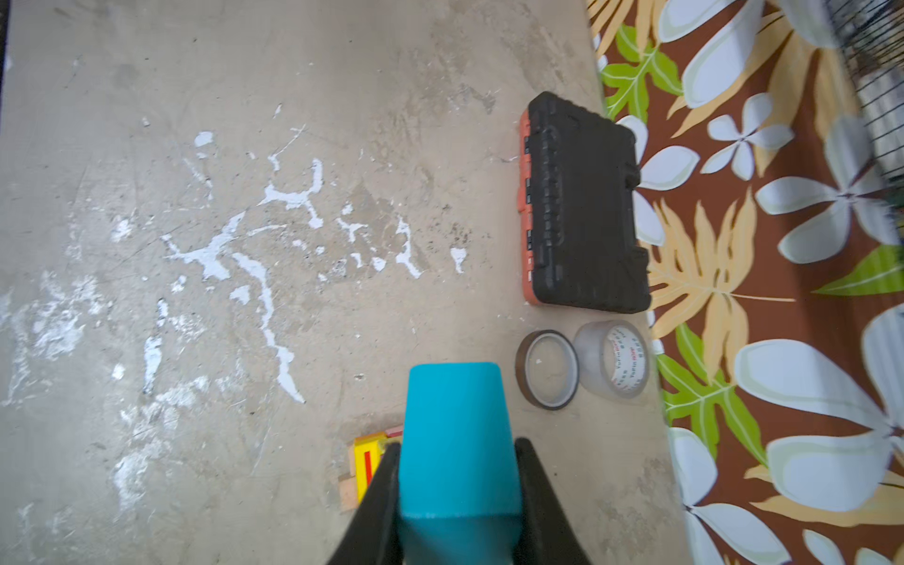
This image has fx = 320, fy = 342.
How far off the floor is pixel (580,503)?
~0.000 meters

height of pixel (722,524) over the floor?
~0.029 meters

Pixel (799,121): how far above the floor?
~0.205 meters

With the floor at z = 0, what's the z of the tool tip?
~0.243 meters

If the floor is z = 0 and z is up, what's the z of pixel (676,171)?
~0.067 meters

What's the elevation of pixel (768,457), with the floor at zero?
~0.101 meters

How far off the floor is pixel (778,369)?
~0.132 meters

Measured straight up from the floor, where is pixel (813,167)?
~0.206 meters

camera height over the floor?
~0.337 meters

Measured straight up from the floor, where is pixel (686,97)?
~0.103 meters

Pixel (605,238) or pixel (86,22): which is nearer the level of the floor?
pixel (86,22)

